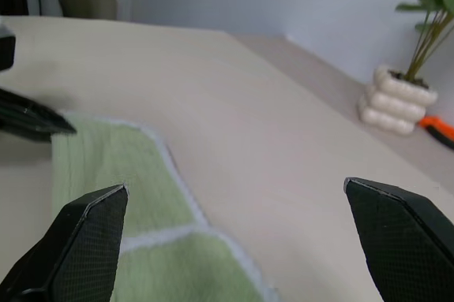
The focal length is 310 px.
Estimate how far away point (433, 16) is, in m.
0.48
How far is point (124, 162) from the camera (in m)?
0.29
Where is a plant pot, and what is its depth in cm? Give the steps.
Pixel: (393, 103)
Edges: (365, 89), (422, 117)
Span in pixels = sqrt((422 - 365)^2 + (117 - 89)^2) = 64 px
True span: about 9.6 cm
Distance = focal length * true span / span in pixels = 310 * 9.6 / 64 = 46.5 cm
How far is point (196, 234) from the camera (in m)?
0.24
